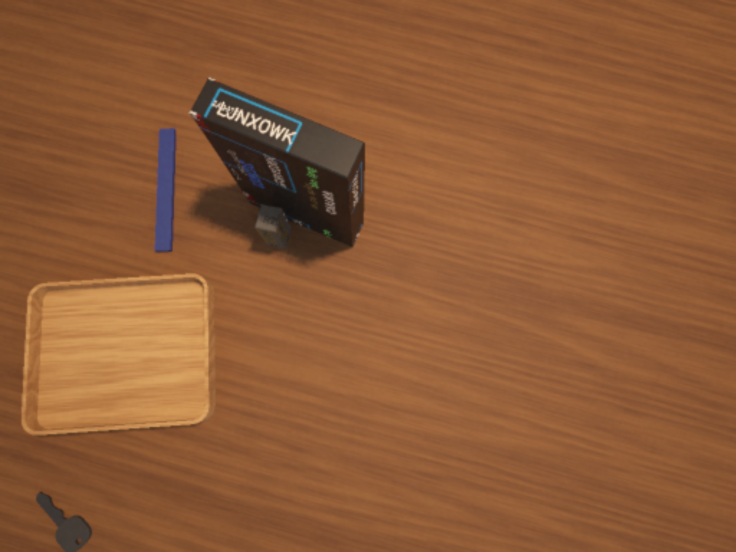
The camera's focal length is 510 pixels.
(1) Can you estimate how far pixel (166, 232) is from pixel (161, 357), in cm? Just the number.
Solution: 10
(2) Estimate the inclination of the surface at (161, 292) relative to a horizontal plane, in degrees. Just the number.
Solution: 0
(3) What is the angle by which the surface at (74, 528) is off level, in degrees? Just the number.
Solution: 0
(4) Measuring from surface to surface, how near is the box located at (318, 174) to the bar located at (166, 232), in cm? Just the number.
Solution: 6
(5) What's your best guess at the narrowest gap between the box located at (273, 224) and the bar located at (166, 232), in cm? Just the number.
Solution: 8
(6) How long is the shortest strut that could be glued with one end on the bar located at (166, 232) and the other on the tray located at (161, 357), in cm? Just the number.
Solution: 2
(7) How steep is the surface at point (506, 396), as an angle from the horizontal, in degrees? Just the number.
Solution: 0
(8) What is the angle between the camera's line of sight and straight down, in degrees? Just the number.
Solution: 10
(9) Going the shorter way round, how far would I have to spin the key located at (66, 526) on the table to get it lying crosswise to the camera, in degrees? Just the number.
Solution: 45
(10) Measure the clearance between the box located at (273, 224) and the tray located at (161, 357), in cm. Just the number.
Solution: 5
